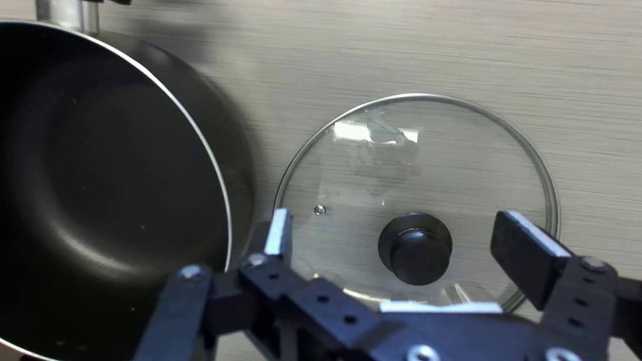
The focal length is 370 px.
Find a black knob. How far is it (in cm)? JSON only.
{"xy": [415, 239], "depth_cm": 27.7}
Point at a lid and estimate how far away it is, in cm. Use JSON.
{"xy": [404, 176], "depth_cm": 32.4}
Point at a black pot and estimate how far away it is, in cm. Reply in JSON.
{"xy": [128, 166], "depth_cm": 34.4}
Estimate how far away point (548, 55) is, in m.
0.28
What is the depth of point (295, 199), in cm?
33.9
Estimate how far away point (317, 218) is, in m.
0.34
